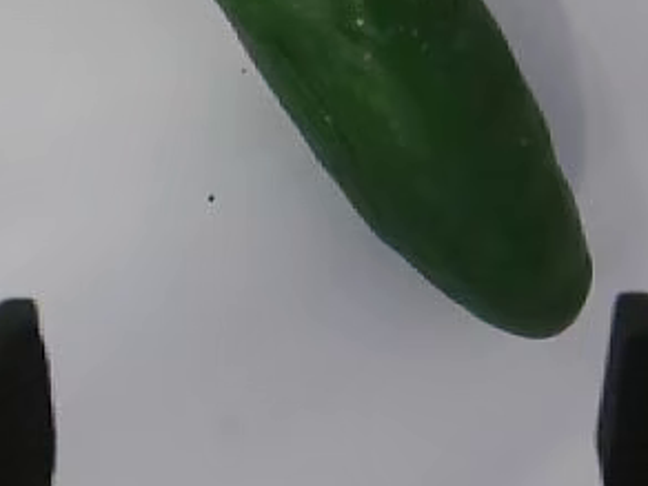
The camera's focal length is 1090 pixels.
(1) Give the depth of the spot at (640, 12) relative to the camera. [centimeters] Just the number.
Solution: 30.5
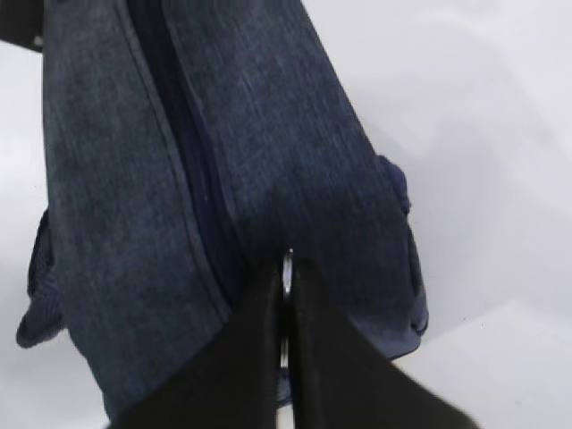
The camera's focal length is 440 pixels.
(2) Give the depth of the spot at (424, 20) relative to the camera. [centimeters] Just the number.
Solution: 38.8
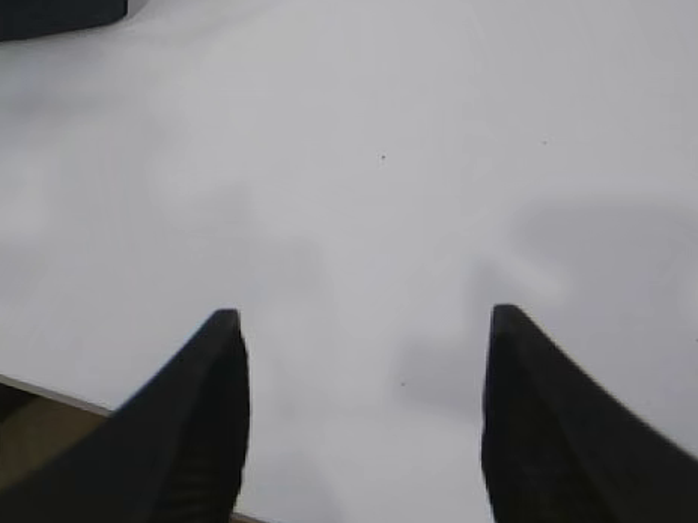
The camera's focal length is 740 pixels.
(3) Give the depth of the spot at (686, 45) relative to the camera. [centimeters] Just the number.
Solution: 45.8
